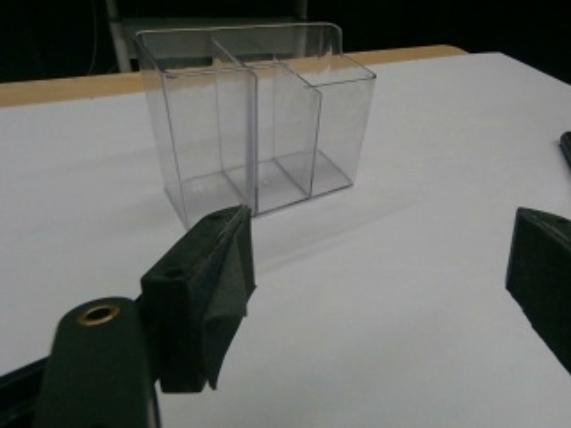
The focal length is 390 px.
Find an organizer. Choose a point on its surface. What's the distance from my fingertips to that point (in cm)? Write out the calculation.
Where the fingertips would meet: pixel (376, 240), depth ≈ 11.4 cm
Organizer: pixel (259, 93), depth ≈ 20.0 cm
Forward = object depth - fingertip depth = 20.0 - 11.4 = 8.6 cm
Right of the fingertips ≈ -5.3 cm
Down from the fingertips ≈ -7.0 cm
Distance = √(forward² + right² + down²) = √(8.6² + (-5.3)² + (-7.0)²) = 12.3 cm
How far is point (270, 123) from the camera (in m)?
0.216
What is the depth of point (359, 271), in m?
0.233
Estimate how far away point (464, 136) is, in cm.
39.2
